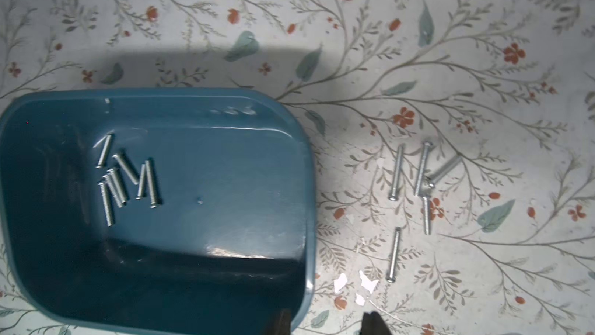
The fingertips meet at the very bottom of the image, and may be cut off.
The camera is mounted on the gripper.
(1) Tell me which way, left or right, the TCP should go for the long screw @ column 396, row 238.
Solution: Right
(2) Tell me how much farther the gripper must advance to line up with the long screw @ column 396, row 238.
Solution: 0.112 m
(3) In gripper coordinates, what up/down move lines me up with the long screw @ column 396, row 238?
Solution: Down by 0.049 m
